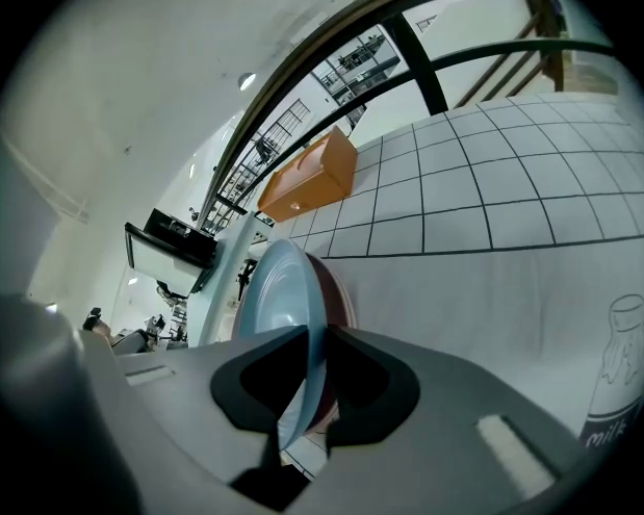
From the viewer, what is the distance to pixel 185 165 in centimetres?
286.0

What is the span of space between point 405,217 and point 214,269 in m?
0.899

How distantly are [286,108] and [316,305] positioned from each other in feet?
23.060

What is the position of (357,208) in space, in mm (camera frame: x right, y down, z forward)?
(58, -79, 243)

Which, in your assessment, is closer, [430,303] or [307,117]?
[430,303]

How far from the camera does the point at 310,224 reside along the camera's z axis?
0.319m

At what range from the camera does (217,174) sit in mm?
767

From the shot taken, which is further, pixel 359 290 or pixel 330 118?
pixel 330 118

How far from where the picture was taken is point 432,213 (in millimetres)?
156

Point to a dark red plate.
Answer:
(339, 285)

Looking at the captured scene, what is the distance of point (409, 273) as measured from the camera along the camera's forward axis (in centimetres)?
15.3

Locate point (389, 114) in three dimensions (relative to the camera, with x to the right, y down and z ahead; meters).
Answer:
(0.774, -1.609, 1.300)

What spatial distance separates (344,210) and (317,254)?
0.293ft

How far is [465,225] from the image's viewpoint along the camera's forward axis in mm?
126

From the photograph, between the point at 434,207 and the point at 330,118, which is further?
the point at 330,118

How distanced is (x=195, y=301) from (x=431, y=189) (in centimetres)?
130.3

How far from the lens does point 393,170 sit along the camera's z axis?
0.722ft

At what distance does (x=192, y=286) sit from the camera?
2.325ft
